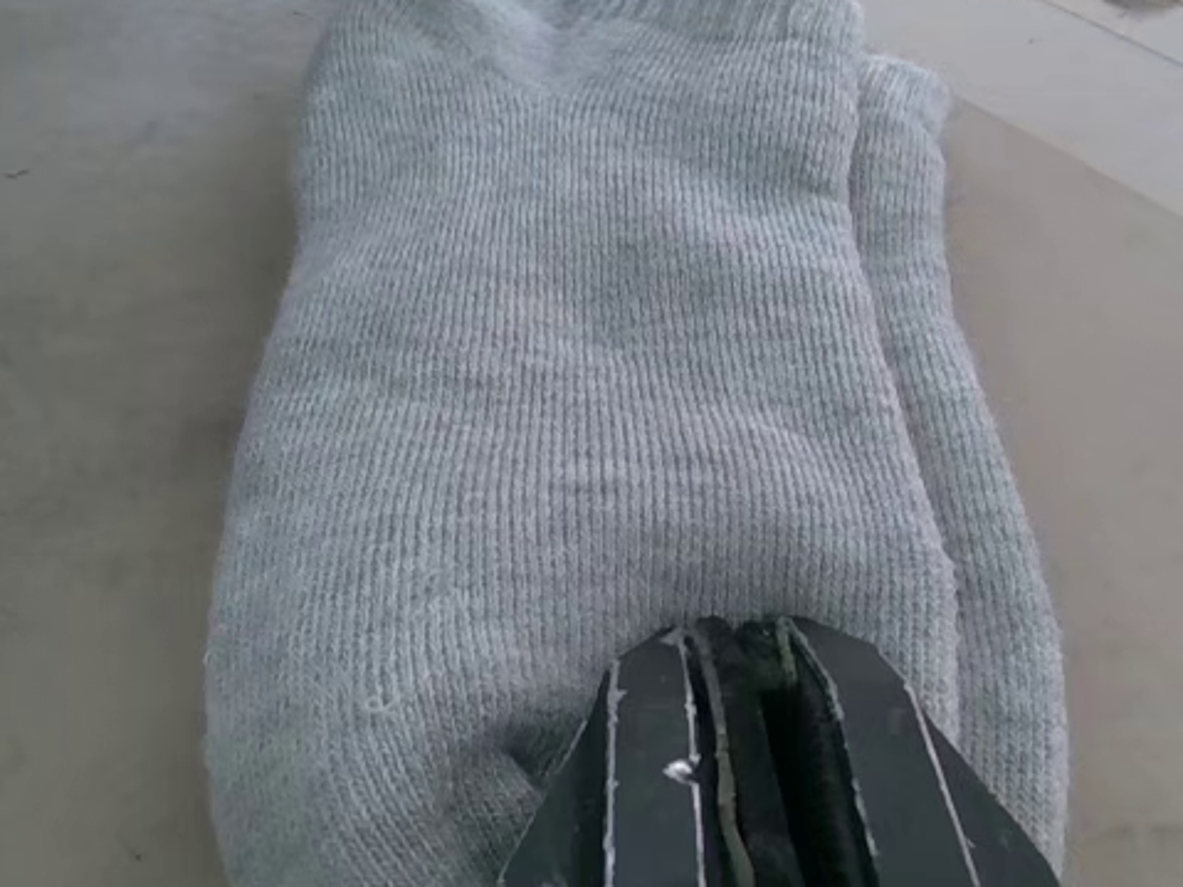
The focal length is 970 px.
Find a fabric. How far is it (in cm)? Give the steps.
Position in the image: (618, 369)
Endpoints: (215, 603), (993, 439)
Size in pixels = √((993 - 215)² + (603 - 439)²) = 795 px
Actual size ≈ 9.2 cm
Distance from the camera = focal length × actual size / size in pixels = 970 × 9.2 / 795 = 11.2 cm
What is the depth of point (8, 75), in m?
0.195
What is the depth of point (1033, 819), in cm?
9.5
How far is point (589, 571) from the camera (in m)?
0.099
